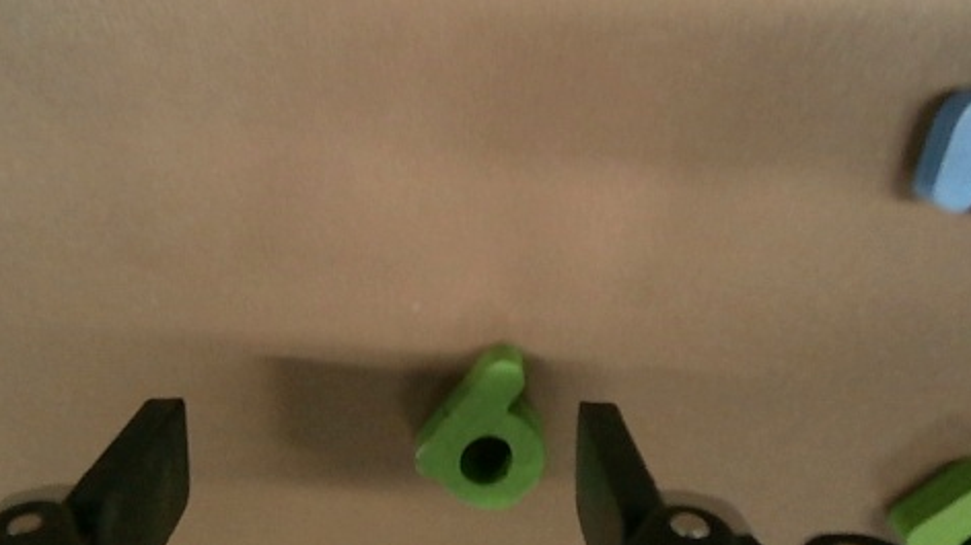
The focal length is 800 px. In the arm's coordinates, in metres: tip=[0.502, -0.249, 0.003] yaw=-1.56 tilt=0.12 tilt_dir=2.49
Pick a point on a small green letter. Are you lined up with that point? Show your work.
Small green letter: at (480, 445)
Spot straight below the gripper: (386, 431)
Error right in the picture ≈ 0.021 m
Error up in the picture ≈ -0.002 m
Picture right, in the arm's axes = (cos(yaw), sin(yaw)) = (cos(-1.56), sin(-1.56)) = (0.011, -1.000)
Picture up, in the arm's axes = (-sin(yaw), cos(yaw)) = (1.000, 0.011)
Move = error right * picture right + error up * picture up = 0.021 * (0.011, -1.000) + (-0.002) * (1.000, 0.011) = (-0.002, -0.021) m
Goal = tip + move = (0.502, -0.249) + (-0.002, -0.021) = (0.500, -0.270) m
Distance to move = sqrt((-0.002)^2 + (-0.021)^2) = 0.021 m
Lined up (within 0.02 m)? 0.021 >= 0.02, so no
